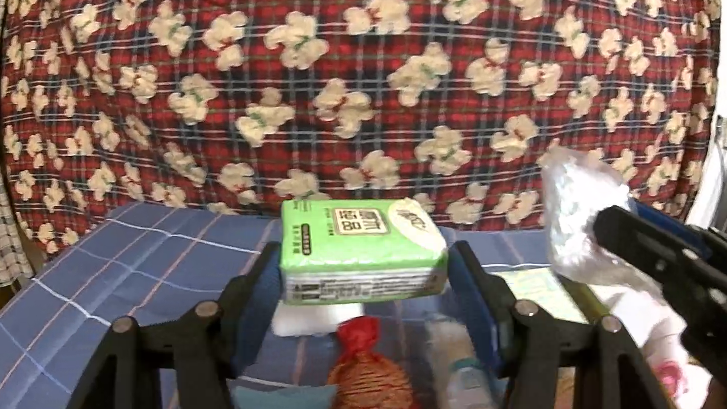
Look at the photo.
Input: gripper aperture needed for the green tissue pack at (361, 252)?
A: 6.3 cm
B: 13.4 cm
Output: A
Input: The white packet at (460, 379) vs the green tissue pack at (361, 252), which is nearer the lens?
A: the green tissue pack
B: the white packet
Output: A
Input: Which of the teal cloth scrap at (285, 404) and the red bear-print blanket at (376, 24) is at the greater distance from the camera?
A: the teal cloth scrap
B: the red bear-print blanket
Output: B
